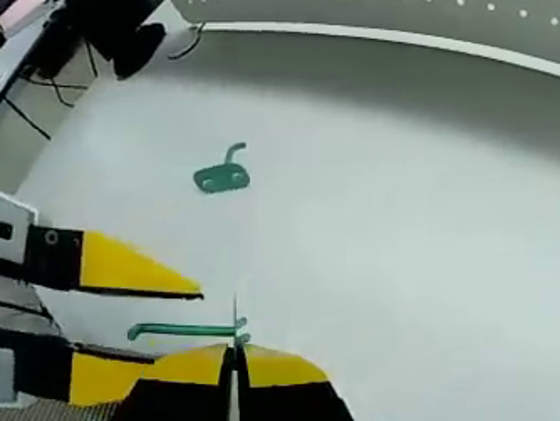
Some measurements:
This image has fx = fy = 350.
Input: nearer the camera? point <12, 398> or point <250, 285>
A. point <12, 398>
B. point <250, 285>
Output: A. point <12, 398>
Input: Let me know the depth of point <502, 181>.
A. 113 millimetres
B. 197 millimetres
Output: B. 197 millimetres
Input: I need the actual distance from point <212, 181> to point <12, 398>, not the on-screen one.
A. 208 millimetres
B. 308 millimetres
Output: A. 208 millimetres
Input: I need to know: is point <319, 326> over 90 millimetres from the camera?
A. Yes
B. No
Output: A. Yes
